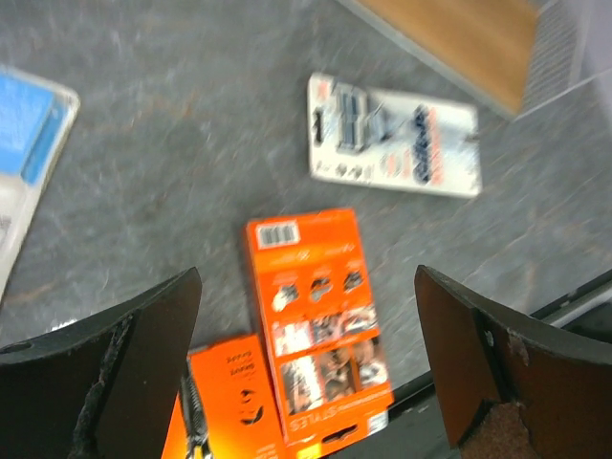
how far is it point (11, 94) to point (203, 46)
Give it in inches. about 6.1 inches
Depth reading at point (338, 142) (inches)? about 13.9 inches
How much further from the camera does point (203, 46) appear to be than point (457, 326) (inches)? about 9.2 inches
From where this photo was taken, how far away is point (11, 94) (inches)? about 10.3 inches
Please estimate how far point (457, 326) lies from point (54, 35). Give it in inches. about 14.1 inches
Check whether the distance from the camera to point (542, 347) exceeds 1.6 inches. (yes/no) yes
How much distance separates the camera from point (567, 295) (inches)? about 18.5 inches
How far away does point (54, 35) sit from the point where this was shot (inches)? about 11.6 inches
